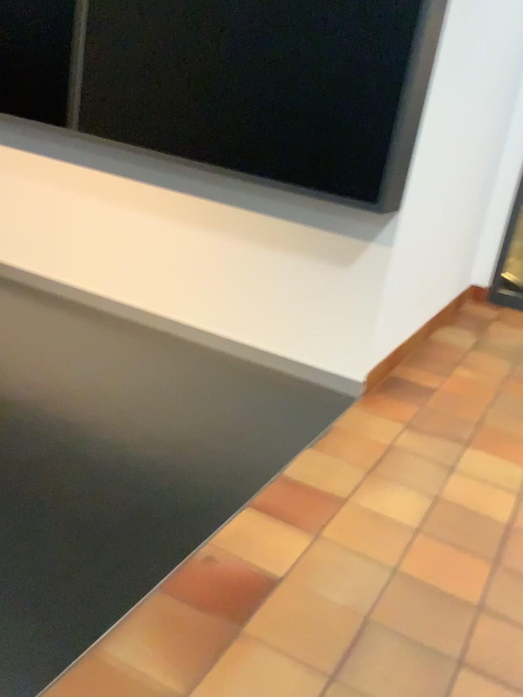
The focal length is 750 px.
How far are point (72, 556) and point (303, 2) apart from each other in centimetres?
209

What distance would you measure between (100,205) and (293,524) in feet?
6.61

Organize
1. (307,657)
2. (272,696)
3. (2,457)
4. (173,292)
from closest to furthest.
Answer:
1. (272,696)
2. (307,657)
3. (2,457)
4. (173,292)

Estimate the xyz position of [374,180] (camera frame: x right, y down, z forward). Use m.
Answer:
(0.42, -0.63, 2.78)

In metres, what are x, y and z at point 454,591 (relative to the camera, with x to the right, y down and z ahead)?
(0.56, 0.71, 2.20)

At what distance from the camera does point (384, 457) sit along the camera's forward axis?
2.93 meters

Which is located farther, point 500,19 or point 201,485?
point 500,19

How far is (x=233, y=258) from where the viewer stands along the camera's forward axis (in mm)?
3405

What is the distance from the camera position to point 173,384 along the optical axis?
10.7 feet

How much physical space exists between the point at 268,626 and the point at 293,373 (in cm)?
162

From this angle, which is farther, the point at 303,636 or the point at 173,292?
the point at 173,292

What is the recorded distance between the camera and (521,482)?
2.91m

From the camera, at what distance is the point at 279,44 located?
2.82 metres

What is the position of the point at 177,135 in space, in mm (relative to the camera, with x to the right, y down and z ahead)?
(-355, -901, 3119)

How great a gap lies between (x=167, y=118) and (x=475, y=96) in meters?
1.85

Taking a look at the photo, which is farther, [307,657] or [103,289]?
[103,289]

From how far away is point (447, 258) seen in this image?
441 cm

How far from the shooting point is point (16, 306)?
3829 mm

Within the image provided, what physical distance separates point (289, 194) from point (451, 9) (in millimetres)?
984

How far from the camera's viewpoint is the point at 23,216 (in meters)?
3.93

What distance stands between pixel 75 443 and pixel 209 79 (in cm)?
153

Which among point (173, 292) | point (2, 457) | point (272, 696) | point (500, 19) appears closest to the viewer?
point (272, 696)

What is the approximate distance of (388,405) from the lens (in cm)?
343
